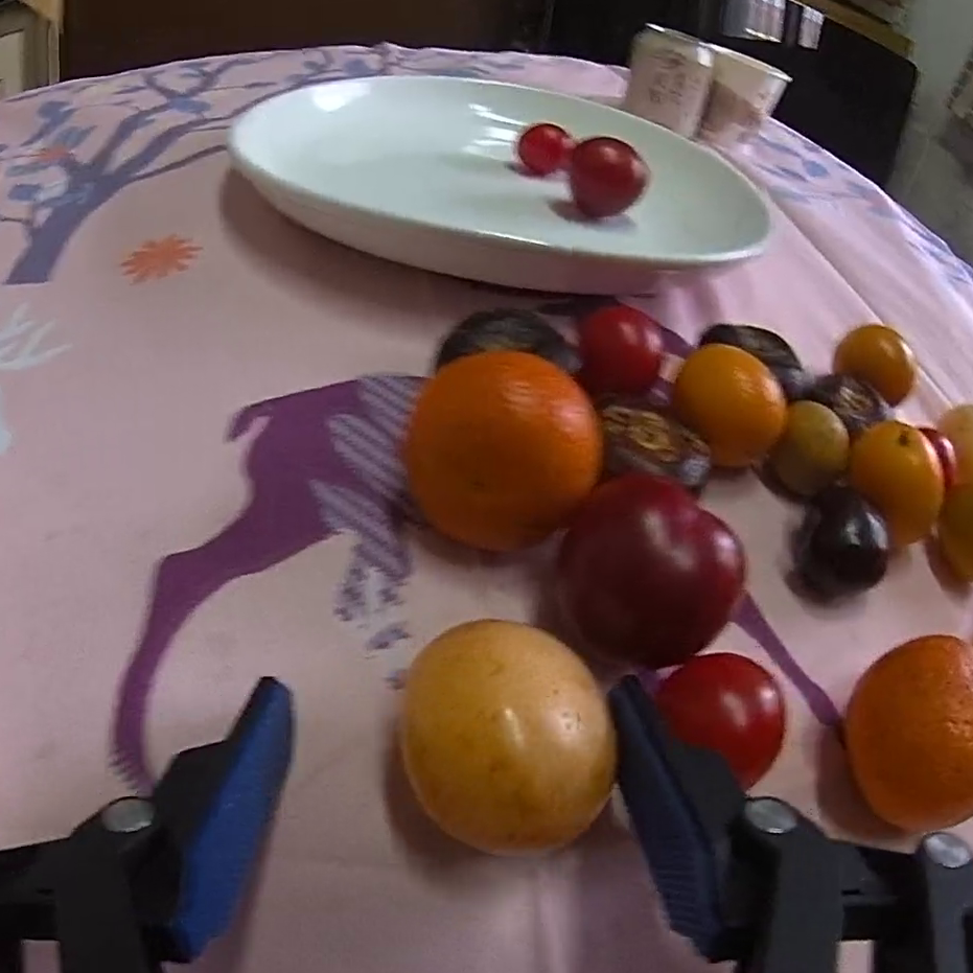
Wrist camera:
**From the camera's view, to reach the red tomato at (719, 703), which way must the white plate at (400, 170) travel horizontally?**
right

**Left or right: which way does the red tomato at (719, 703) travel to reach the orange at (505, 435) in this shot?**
left

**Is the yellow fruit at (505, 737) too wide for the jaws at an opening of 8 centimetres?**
No.

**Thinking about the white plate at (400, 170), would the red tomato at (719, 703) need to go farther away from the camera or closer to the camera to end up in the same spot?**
farther

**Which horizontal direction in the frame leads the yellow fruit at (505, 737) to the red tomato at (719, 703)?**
right

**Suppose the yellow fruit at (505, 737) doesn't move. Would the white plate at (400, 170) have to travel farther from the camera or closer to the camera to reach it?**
closer

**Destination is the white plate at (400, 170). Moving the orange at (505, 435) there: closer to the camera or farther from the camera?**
farther

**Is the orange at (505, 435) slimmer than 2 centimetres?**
No.

